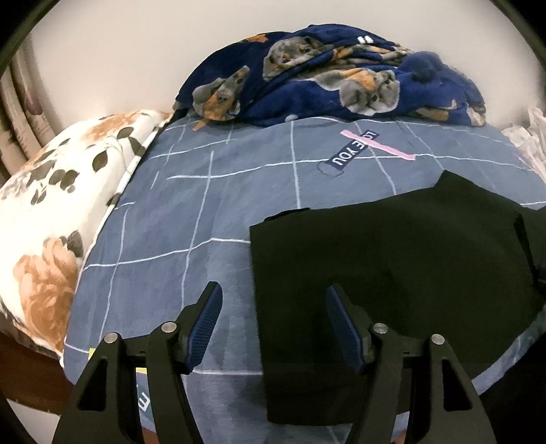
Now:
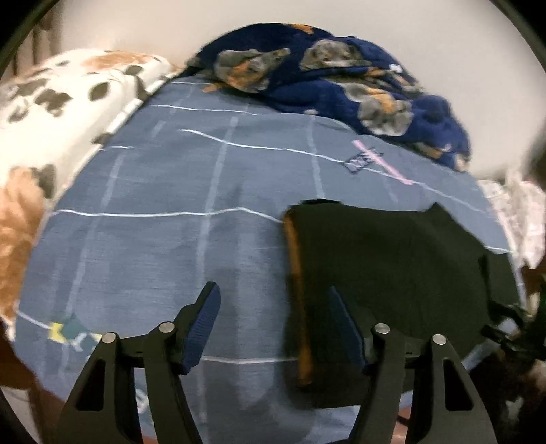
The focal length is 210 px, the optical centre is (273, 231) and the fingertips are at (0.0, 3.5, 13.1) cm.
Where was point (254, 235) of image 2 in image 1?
[223, 262]
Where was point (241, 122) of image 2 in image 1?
[218, 154]
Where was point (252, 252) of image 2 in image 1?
[222, 278]
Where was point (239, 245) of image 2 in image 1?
[212, 273]
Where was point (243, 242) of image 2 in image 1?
[215, 269]
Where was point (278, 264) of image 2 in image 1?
[247, 284]
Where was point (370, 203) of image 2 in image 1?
[360, 196]
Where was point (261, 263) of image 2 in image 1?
[230, 286]
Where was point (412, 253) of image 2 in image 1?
[410, 239]
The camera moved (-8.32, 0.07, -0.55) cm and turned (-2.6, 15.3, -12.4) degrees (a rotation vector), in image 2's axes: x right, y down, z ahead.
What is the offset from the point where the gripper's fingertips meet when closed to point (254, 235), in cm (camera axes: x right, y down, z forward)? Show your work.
Match in image 1: (223, 262)
Lens distortion: small
With the camera's turn undone = (223, 262) rotated by (2.6, -15.3, 12.4) degrees = (154, 236)
Parallax in x = 154 - 254 = -100 px
Pixels from centre = 154 - 273 = -119 px
Depth = (focal length * move right - pixels from centre * move ahead) / parallax = (210 * (-8.32) - (-119) * (-0.55)) / (-100) = (-1747.2 - 65.45) / (-100) = -1812.65 / (-100) = 18.1 cm
Right of the camera = (x - centre x) * depth / focal length = (254 - 273) * 18.1 / 210 = -1.6 cm
Down from the camera = (y - centre y) * depth / focal length = (235 - 231) * 18.1 / 210 = 0.3 cm
Offset = (right, down, depth) - fingertips = (-1.6, 0.3, 18.1) - (0.0, 3.5, 13.1) = (-1.6, -3.2, 5.0) cm
If I closed now, would that point be between the fingertips? no
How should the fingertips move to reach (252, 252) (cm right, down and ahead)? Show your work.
Match in image 1: (222, 278)
Lens distortion: small
With the camera's turn undone = (222, 278) rotated by (2.6, -15.3, 12.4) degrees = (149, 253)
Parallax in x = 149 - 252 = -103 px
Pixels from centre = 149 - 273 = -124 px
Depth = (focal length * move right - pixels from centre * move ahead) / parallax = (210 * (-8.32) - (-124) * (-0.55)) / (-103) = (-1747.2 - 68.2) / (-103) = -1815.4 / (-103) = 17.6 cm
Right of the camera = (x - centre x) * depth / focal length = (252 - 273) * 17.6 / 210 = -1.8 cm
Down from the camera = (y - centre y) * depth / focal length = (252 - 231) * 17.6 / 210 = 1.8 cm
Offset = (right, down, depth) - fingertips = (-1.8, 1.8, 17.6) - (0.0, 3.5, 13.1) = (-1.8, -1.7, 4.5) cm
If I closed now, would that point be between the fingertips? no
